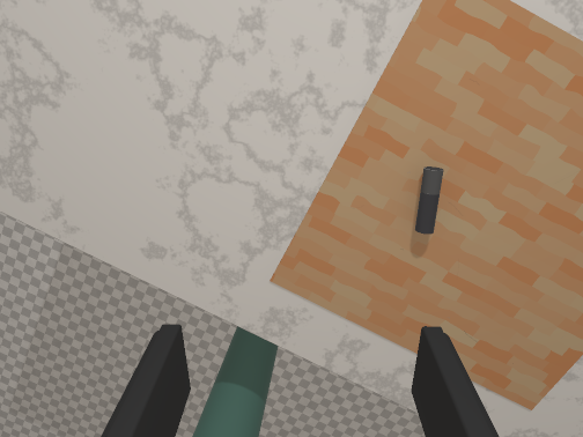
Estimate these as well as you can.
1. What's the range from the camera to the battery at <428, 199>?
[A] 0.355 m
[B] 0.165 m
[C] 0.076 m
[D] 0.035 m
A
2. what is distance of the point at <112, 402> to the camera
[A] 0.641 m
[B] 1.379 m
B
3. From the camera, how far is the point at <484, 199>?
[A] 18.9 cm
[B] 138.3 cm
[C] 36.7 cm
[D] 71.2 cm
C
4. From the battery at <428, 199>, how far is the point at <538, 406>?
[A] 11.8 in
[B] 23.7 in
A
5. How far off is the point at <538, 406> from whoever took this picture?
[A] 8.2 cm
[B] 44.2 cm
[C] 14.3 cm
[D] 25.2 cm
B
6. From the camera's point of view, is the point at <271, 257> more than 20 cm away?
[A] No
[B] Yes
B
